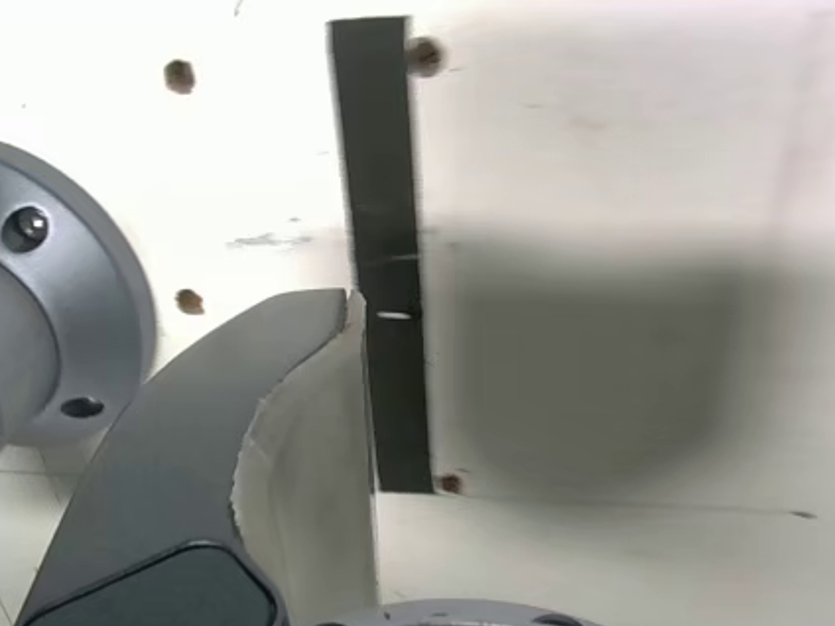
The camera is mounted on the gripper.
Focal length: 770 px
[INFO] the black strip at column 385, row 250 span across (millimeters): 18
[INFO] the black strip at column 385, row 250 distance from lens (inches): 8.5
